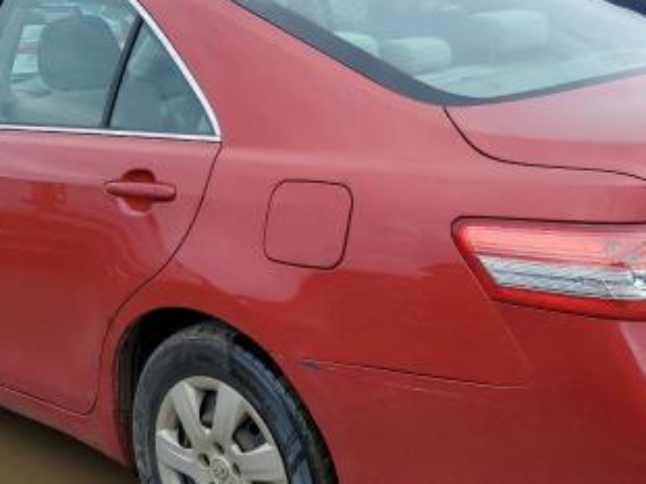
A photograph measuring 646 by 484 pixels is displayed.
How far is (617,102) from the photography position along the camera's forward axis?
245 cm

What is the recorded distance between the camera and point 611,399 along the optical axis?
206cm

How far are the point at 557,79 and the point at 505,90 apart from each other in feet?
0.59

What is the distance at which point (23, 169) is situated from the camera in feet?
10.4

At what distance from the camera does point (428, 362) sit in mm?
2241

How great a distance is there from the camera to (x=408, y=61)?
268 centimetres

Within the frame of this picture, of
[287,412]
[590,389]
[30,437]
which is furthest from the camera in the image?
[30,437]

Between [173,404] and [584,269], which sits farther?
[173,404]

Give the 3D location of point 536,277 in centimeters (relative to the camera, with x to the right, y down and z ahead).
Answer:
(39, 6, 212)

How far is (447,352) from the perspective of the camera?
7.27 ft

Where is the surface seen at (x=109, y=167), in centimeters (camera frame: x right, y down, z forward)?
(-54, -19, 294)

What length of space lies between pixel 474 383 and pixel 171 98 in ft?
3.75

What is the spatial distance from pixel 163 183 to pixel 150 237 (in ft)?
0.43

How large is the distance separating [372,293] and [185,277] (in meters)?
0.56

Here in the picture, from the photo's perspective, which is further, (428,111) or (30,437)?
(30,437)

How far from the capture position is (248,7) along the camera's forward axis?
2.86 m

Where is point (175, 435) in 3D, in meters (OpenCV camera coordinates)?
(-0.37, 0.48, 2.87)

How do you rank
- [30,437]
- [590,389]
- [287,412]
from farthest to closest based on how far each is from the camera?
1. [30,437]
2. [287,412]
3. [590,389]

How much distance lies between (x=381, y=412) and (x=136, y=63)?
3.99 ft

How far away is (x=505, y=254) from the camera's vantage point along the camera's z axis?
2158 millimetres

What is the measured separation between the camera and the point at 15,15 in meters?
3.50

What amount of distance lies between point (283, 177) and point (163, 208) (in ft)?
1.28

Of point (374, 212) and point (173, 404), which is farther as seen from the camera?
point (173, 404)
